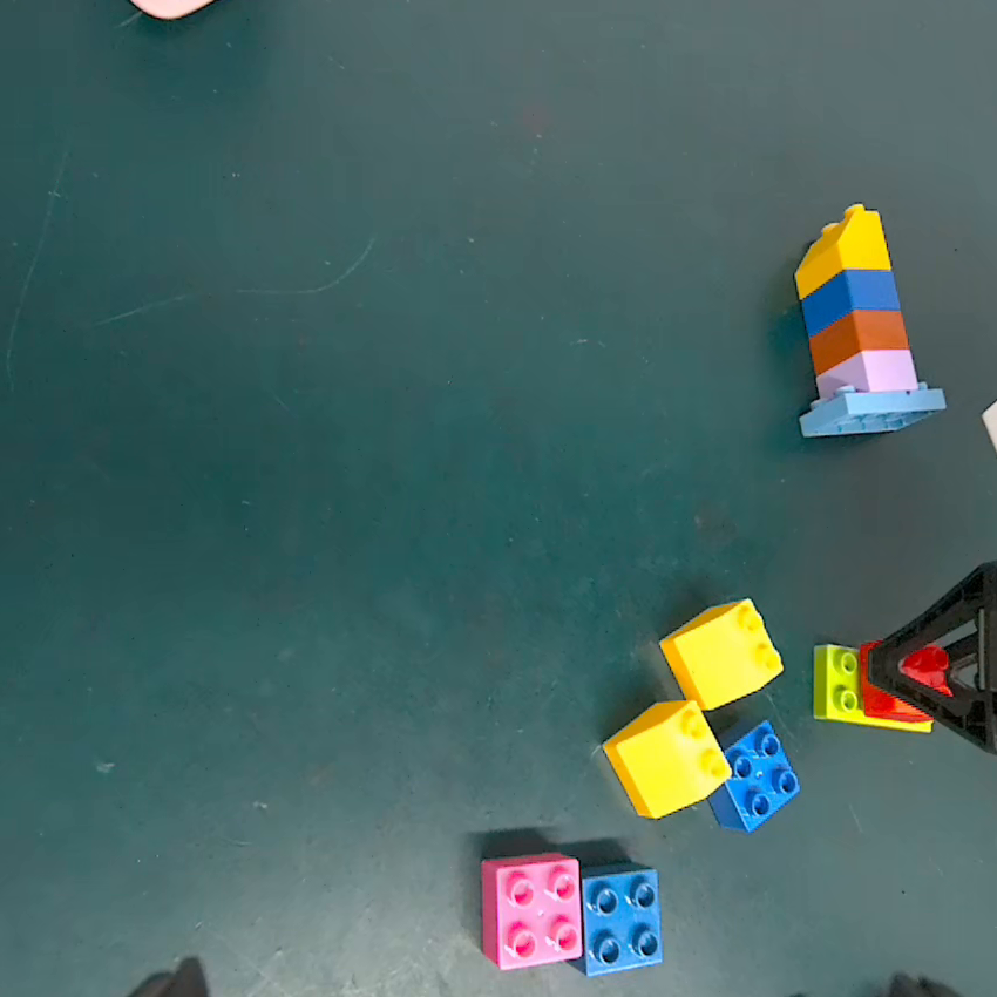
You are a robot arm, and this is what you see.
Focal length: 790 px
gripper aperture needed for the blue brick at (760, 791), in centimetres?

3.6 centimetres.

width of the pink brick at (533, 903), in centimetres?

3.5 centimetres.

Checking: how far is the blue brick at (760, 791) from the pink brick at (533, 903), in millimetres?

101 millimetres.

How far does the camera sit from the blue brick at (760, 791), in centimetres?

31.4 centimetres.

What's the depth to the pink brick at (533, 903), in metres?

0.276 metres.

